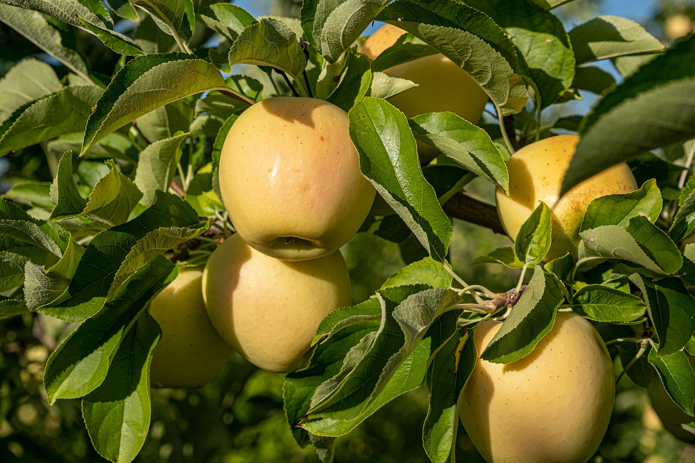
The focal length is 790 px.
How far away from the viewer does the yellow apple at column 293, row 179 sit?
Approx. 0.37 metres
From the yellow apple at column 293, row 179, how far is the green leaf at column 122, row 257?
Approx. 0.09 metres
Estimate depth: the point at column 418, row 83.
Approx. 0.45 metres
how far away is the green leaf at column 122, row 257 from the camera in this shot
Approx. 0.39 metres
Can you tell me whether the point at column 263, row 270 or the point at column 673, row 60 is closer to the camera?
The point at column 673, row 60
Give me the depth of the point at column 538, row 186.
Approx. 0.41 metres
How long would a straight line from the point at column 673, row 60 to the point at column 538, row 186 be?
Approx. 0.14 metres
